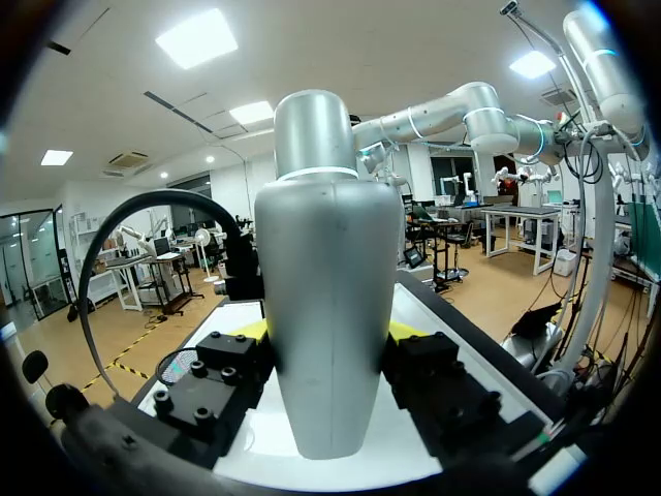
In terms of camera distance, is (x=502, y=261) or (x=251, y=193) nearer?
(x=502, y=261)

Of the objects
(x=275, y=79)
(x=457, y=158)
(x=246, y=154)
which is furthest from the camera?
(x=457, y=158)

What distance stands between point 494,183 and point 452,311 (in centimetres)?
324.2

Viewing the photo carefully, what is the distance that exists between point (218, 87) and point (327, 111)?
8.729ft

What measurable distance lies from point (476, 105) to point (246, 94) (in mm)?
2827

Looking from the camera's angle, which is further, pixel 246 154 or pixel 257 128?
pixel 246 154

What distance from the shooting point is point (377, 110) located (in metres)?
3.312

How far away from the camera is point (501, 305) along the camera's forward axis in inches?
59.15

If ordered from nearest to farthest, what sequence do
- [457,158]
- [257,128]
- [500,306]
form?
[500,306] < [257,128] < [457,158]

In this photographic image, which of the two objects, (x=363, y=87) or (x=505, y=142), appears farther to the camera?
(x=363, y=87)

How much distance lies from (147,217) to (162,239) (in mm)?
2209

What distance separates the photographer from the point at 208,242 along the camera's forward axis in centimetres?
370.3

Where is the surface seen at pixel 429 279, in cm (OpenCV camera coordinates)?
(103.5, 39.6, 209.5)

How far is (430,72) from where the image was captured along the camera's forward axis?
2003mm

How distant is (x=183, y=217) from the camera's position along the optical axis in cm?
507.7

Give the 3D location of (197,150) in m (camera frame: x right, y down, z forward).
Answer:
(-2.629, -1.816, 3.492)

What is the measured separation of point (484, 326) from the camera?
1.320m

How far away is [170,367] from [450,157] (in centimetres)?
650.1

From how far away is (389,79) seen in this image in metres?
2.256

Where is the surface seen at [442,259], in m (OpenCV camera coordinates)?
(1.584, 0.257, 2.781)

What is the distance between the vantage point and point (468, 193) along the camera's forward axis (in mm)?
3860

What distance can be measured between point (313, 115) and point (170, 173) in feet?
19.295

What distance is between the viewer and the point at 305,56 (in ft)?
5.478
